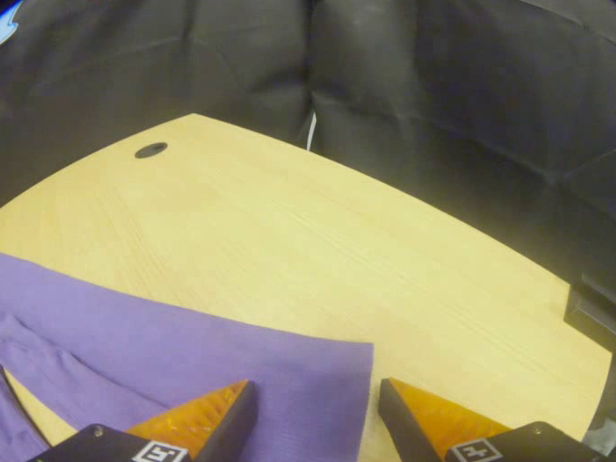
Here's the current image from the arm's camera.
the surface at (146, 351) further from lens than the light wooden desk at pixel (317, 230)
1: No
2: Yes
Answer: 1: No
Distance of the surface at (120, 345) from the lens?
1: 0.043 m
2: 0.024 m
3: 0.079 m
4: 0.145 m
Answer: 4: 0.145 m
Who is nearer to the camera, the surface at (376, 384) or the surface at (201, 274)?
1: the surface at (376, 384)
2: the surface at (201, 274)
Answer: 1: the surface at (376, 384)
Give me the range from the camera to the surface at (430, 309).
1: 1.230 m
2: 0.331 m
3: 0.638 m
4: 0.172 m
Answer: 4: 0.172 m
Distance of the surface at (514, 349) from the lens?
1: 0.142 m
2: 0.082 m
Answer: 1: 0.142 m
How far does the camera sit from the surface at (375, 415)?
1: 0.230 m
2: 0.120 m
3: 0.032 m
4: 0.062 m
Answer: 2: 0.120 m
